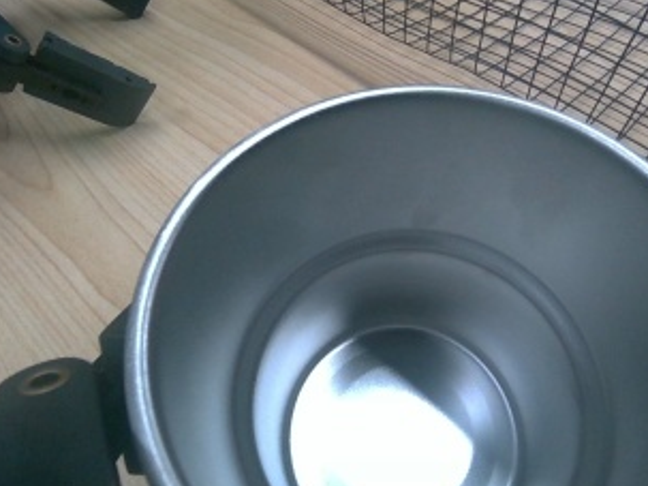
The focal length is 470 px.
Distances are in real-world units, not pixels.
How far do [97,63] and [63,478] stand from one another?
0.559 feet

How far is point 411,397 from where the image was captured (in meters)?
0.113

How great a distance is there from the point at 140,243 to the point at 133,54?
118 mm

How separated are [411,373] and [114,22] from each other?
243mm

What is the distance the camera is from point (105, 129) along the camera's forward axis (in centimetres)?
20.7

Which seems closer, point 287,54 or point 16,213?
point 16,213

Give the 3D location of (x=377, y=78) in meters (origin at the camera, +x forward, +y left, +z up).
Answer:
(0.215, -0.025, 0.077)

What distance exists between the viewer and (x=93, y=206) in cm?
18.2

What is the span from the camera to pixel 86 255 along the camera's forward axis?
169mm

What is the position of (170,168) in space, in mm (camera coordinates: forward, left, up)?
(191, 60, 30)

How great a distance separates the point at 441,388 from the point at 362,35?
18.7 cm

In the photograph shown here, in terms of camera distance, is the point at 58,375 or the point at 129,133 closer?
the point at 58,375

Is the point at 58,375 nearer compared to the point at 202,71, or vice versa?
the point at 58,375

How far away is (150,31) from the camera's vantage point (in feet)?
0.820

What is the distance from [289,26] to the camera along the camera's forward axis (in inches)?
9.60

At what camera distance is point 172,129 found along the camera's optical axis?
204 millimetres

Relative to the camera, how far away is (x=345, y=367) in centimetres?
12.0

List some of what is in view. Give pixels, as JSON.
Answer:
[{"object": "cup", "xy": [544, 198]}]
